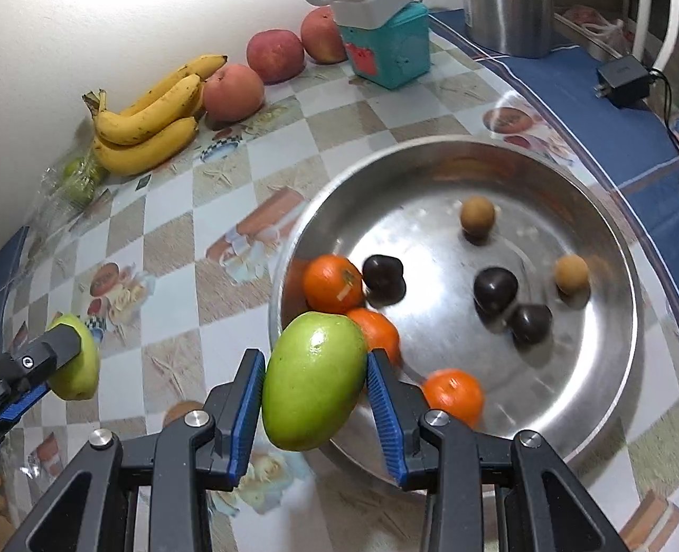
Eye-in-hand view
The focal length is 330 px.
camera-to-pixel (424, 403) distance ... 3.4 inches
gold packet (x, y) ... Not in view
teal box pixel ... (390, 43)
